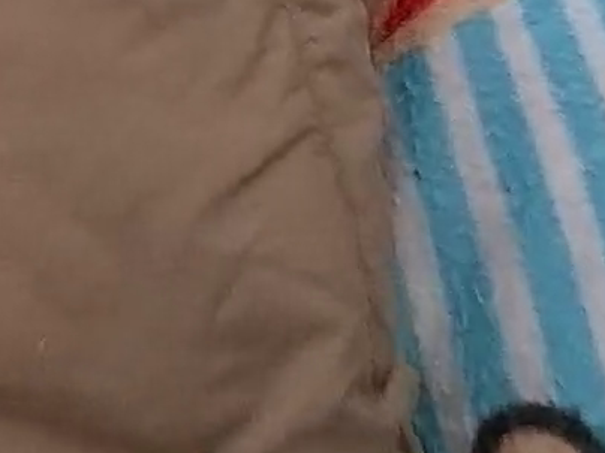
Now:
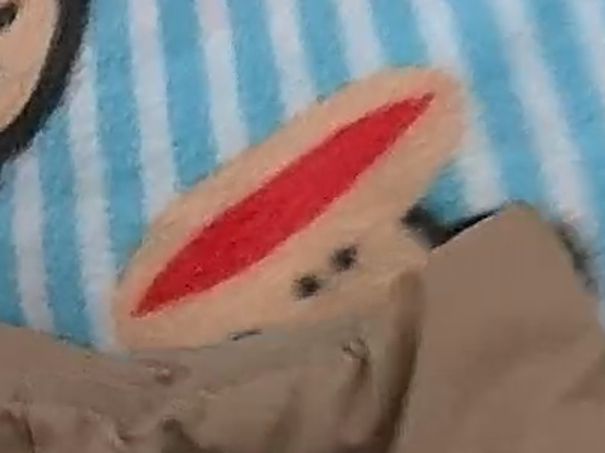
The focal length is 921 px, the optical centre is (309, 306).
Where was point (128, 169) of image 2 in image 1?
out of view
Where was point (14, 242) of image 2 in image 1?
out of view
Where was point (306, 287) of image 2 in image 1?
out of view
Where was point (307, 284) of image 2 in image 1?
out of view
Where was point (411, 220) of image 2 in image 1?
out of view
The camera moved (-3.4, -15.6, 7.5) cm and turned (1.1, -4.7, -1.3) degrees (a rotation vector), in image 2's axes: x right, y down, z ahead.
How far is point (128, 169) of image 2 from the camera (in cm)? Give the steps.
Match in image 1: out of view, so can't triangulate
Depth ≈ 17.8 cm
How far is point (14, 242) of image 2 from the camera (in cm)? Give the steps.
Match in image 1: out of view, so can't triangulate
Depth ≈ 17.8 cm
